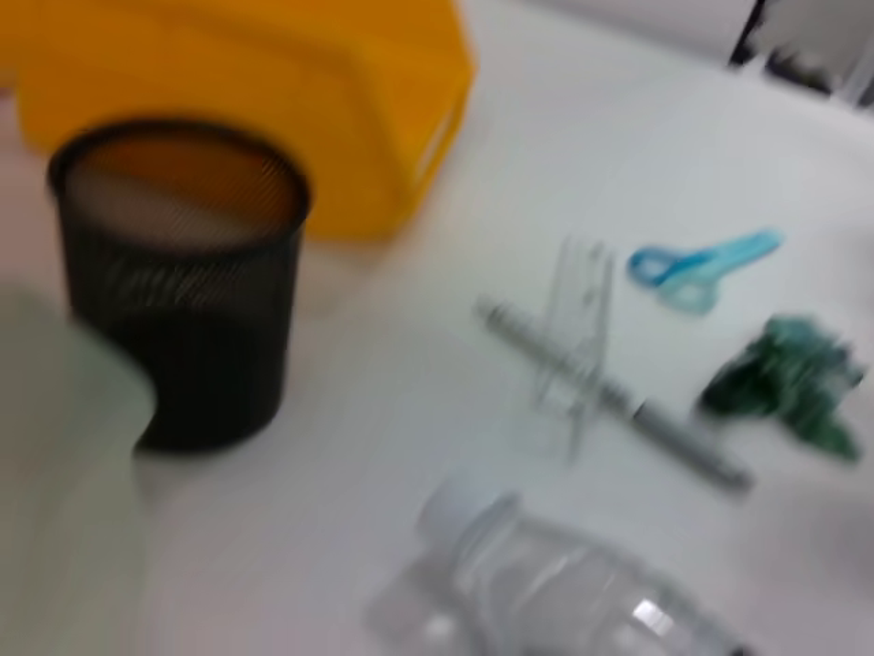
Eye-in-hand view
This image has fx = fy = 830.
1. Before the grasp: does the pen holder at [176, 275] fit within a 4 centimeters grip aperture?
No.
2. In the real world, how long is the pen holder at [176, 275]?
12.1 centimeters.
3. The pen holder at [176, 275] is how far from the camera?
25.6 centimeters.
